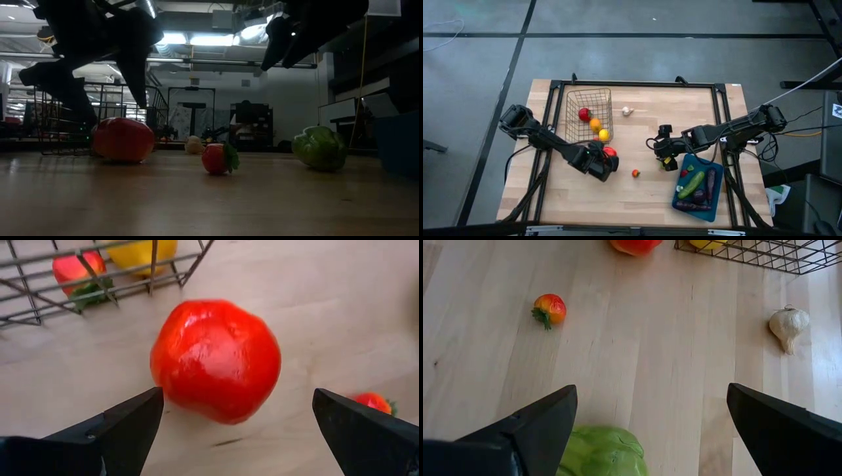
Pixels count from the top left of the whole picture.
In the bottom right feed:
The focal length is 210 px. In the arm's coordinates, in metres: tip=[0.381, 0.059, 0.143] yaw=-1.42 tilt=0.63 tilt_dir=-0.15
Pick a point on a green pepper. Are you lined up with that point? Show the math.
Green pepper: at (603, 451)
Going straight down, the gripper lands at: (613, 403)
Error right in the image: about -0.015 m
Error up in the image: about -0.043 m
Image right, in the arm's axes = (cos(yaw), sin(yaw)) = (cos(-1.42), sin(-1.42)) = (0.150, -0.989)
Image up, in the arm's axes = (-sin(yaw), cos(yaw)) = (0.989, 0.150)
Move = error right * image right + error up * image up = -0.015 * (0.150, -0.989) + (-0.043) * (0.989, 0.150) = (-0.045, 0.008) m
Target = tip + move = (0.381, 0.059) + (-0.045, 0.008) = (0.336, 0.067) m
Length of the move = sqrt((-0.045)^2 + 0.008^2) = 0.046 m
Lined up (within 0.02 m)? 0.046 >= 0.02, so no
